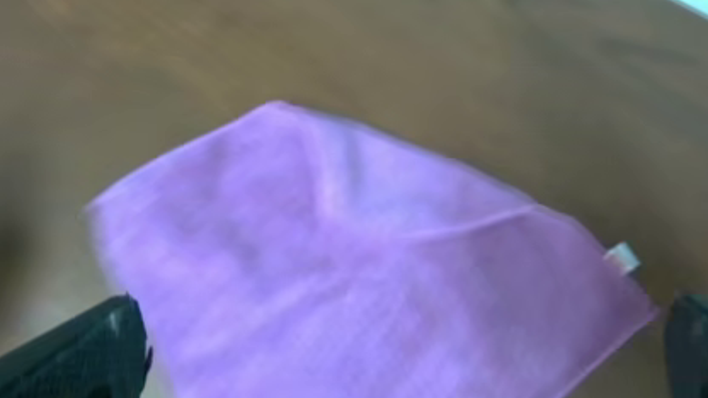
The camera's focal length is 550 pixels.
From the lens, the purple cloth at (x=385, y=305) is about 38.5 centimeters away.
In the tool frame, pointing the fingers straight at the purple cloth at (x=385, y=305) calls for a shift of 0.9 centimeters left and 19.7 centimeters down.
